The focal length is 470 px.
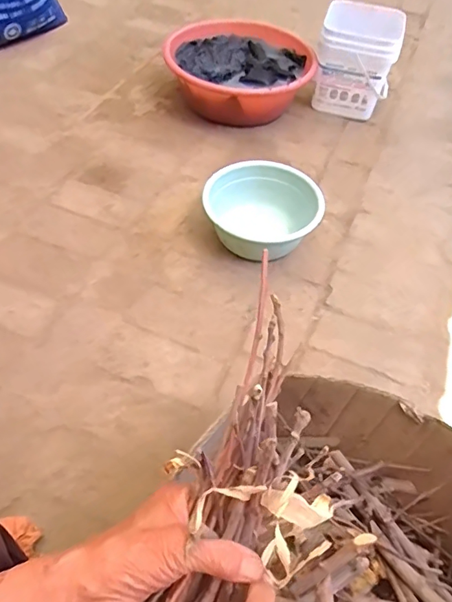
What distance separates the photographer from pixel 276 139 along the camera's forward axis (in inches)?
55.17

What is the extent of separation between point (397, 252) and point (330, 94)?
587 mm

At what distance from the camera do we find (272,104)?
1323mm

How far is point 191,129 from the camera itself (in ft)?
4.397

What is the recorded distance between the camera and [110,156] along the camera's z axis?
1.270m

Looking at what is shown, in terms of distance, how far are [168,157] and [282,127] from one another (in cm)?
39.2

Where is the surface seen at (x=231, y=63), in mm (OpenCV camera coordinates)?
(16, -700, 1376)

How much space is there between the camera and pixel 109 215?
1136 millimetres

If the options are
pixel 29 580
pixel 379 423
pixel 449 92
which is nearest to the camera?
pixel 29 580

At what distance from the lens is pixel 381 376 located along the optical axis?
36.25 inches

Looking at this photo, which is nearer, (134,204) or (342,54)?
(134,204)

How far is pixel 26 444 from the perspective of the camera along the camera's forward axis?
31.51 inches

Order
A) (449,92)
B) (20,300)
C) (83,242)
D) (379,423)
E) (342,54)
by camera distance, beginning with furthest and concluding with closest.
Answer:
(449,92) > (342,54) > (83,242) > (20,300) > (379,423)

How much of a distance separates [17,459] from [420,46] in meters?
1.883

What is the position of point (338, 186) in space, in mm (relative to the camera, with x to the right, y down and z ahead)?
(303, -310, 1261)

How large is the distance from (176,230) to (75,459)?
573 mm

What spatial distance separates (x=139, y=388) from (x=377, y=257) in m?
0.641

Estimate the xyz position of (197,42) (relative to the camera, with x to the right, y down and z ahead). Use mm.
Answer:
(-83, -766, 1384)

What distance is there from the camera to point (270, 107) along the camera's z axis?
132.6 cm

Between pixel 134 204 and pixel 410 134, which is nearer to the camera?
pixel 134 204

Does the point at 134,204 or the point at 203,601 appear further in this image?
the point at 134,204

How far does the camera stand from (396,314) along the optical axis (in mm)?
1027

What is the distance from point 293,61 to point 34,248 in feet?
3.058
